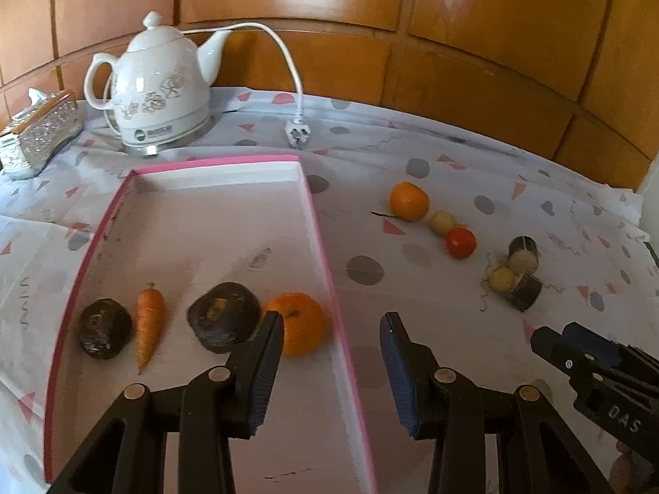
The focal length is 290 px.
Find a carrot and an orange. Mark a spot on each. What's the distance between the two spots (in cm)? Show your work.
Carrot: pixel (149, 308), depth: about 16.1 cm
Orange: pixel (305, 322), depth: about 15.6 cm
Difference in the image plane: about 10.5 cm
Depth difference = 16.1 - 15.6 = 0.5 cm
Total distance = sqrt(difference in the image plane^2 + depth difference^2) = sqrt(10.5^2 + 0.5^2) = 10.5 cm
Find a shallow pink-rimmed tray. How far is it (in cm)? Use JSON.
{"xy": [189, 226], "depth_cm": 24.0}
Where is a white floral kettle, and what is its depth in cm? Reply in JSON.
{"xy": [162, 79], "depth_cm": 27.6}
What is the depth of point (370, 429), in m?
0.146
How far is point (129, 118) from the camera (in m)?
0.291
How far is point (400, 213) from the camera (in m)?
0.278
